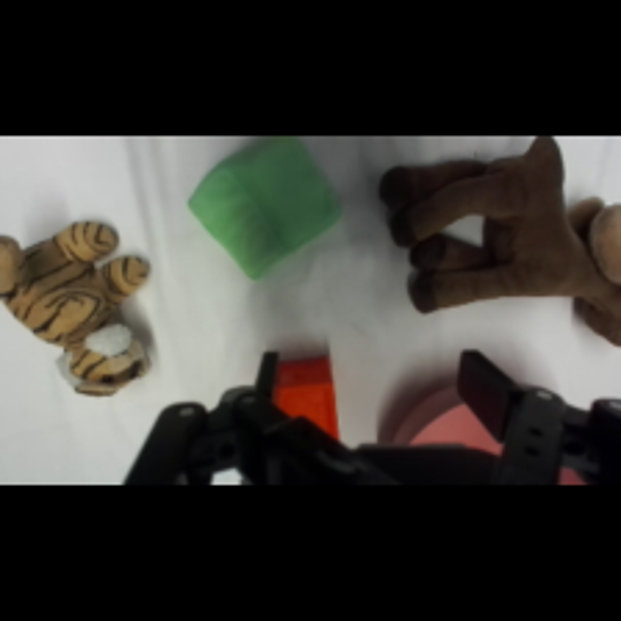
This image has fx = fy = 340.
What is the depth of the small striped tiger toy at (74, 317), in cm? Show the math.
Physical size ≈ 12.2 cm
Opposite edges: (74, 225), (74, 383)
Apparent size = 383 − 225 = 158 px
Distance = focal length × physical size ÷ apparent size = 340 × 12.2 ÷ 158 = 26.3 cm
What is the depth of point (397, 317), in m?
0.302
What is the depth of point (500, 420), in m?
0.119
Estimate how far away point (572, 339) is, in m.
0.311
